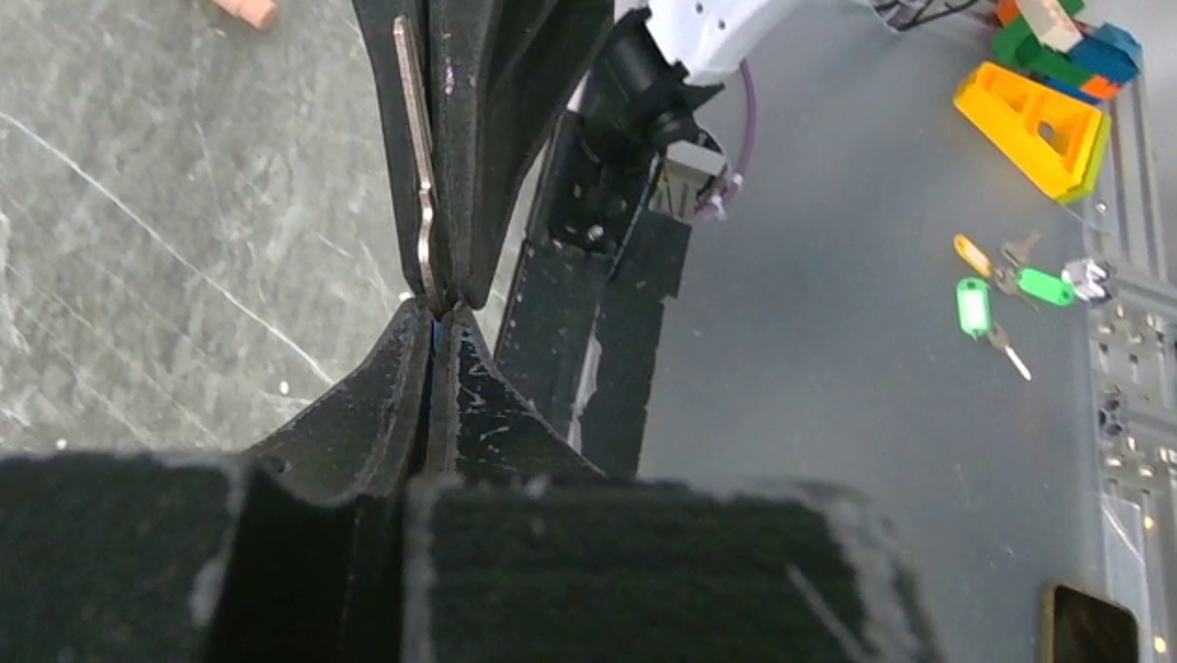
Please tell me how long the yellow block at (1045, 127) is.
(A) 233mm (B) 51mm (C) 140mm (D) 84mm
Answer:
C
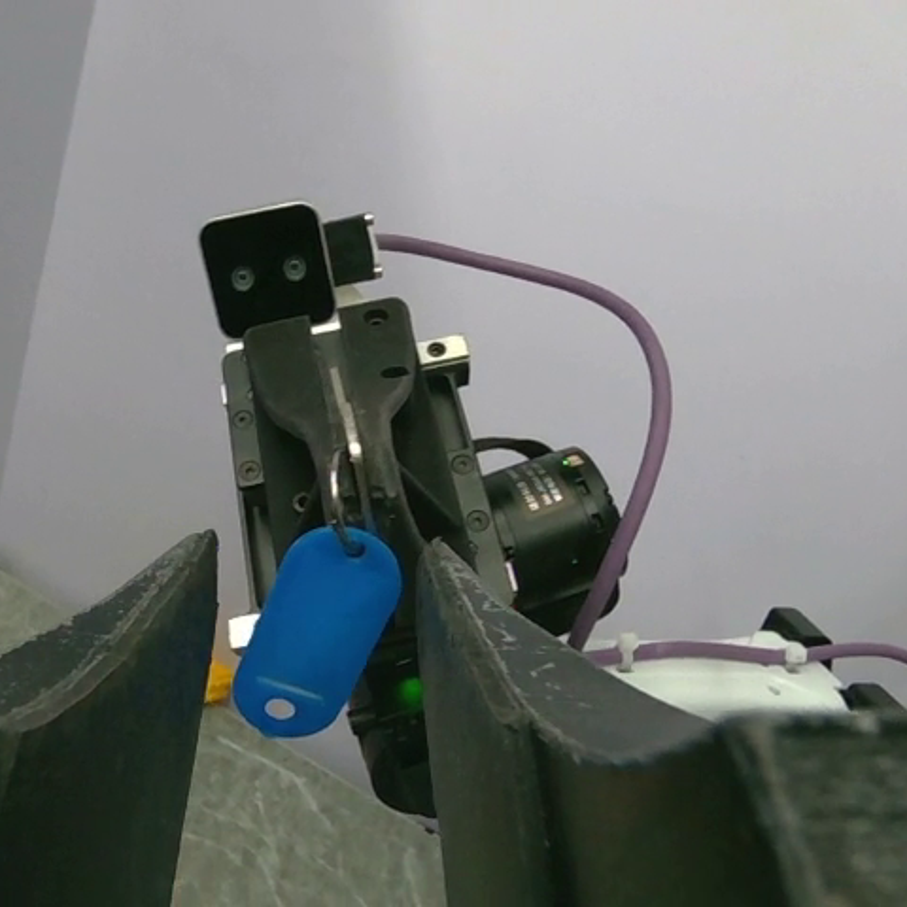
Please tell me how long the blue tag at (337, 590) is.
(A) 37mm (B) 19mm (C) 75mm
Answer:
A
